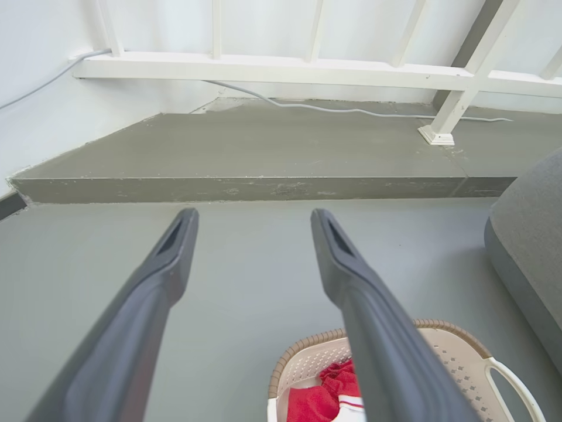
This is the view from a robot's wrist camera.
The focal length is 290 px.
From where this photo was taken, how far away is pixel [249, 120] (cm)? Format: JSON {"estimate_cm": 74.7}
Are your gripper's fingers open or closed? Open
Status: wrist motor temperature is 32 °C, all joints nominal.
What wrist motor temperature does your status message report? My wrist motor temperature is reported as 32 °C.
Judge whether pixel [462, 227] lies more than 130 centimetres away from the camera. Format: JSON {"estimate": false}
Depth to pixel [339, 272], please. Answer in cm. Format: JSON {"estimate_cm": 8.1}
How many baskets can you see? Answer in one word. One
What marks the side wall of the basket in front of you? It is dotted with small holes.
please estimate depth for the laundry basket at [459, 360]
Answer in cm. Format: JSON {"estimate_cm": 40.3}
